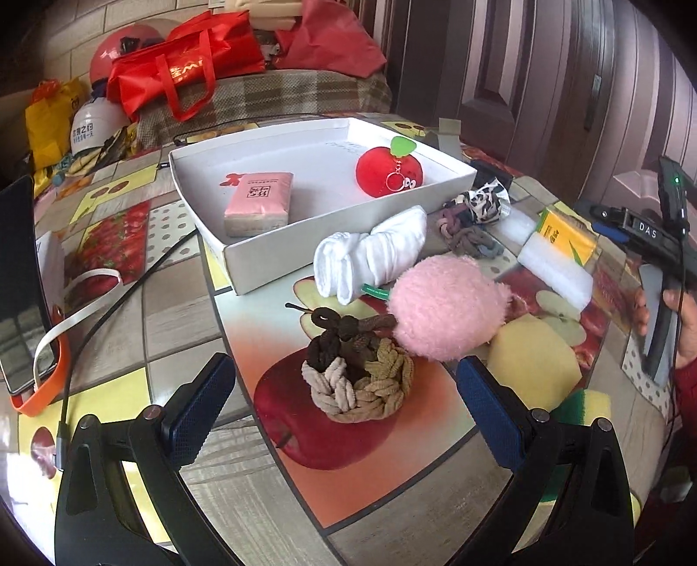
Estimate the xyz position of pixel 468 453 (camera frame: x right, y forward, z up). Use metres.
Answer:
(0.064, 0.108, -0.087)

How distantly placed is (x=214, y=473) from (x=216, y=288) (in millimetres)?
120

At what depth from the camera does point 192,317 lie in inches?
5.90

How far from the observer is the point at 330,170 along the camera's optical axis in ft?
1.010

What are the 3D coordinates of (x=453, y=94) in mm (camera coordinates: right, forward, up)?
(366, 682, 644)

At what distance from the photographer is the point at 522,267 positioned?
0.221 m

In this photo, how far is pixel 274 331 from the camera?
0.152 metres

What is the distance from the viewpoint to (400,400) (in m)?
0.113

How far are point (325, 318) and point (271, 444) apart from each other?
0.239ft

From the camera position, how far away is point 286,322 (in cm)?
15.8

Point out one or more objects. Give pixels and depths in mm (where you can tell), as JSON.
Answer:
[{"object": "white box", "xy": [244, 257], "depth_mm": 147}, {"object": "pink tissue pack", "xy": [258, 203], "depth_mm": 188}, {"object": "pink fluffy ball", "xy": [444, 307], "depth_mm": 121}, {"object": "leopard scrunchie", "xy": [484, 203], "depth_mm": 221}, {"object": "red apple plush", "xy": [389, 171], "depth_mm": 235}, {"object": "phone", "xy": [20, 283]}]

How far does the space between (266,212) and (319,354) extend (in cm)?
11.6

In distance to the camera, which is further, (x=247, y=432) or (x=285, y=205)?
(x=285, y=205)

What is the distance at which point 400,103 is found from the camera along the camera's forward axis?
709mm

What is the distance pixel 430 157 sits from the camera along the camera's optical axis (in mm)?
319

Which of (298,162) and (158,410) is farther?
(298,162)

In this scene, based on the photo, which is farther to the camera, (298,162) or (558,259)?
(298,162)

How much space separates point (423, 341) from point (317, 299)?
7.8 cm
